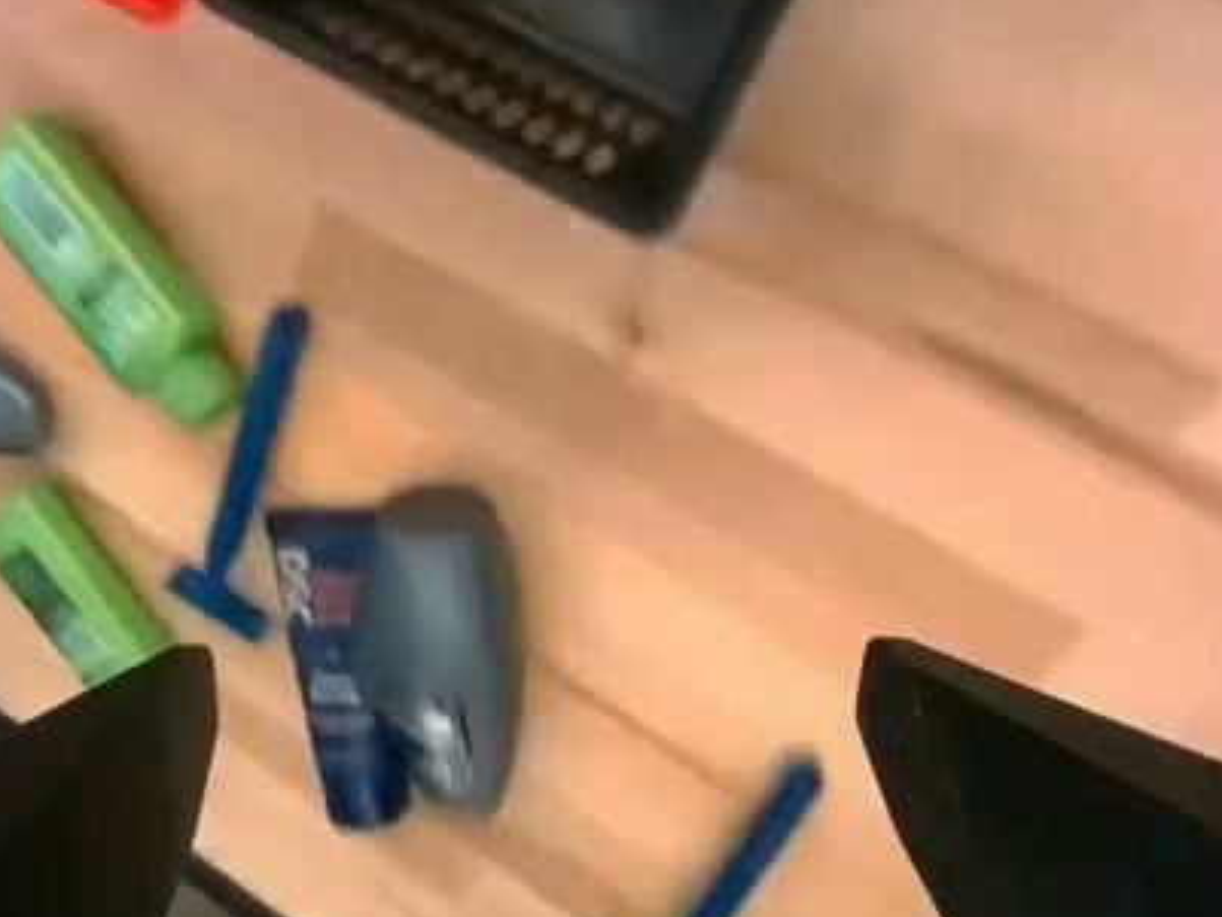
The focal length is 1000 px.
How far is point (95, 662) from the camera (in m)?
0.348
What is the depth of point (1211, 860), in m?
0.069
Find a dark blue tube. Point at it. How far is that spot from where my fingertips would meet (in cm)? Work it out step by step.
Where the fingertips would meet: pixel (563, 699), depth ≈ 10.9 cm
Dark blue tube: pixel (321, 537), depth ≈ 30.5 cm
Forward = object depth - fingertip depth = 30.5 - 10.9 = 19.6 cm
Right of the fingertips ≈ -5.5 cm
Down from the fingertips ≈ -1.6 cm
Distance = √(forward² + right² + down²) = √(19.6² + (-5.5)² + (-1.6)²) = 20.4 cm
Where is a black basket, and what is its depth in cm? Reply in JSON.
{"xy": [577, 77], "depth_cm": 21.5}
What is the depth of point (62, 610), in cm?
34.5
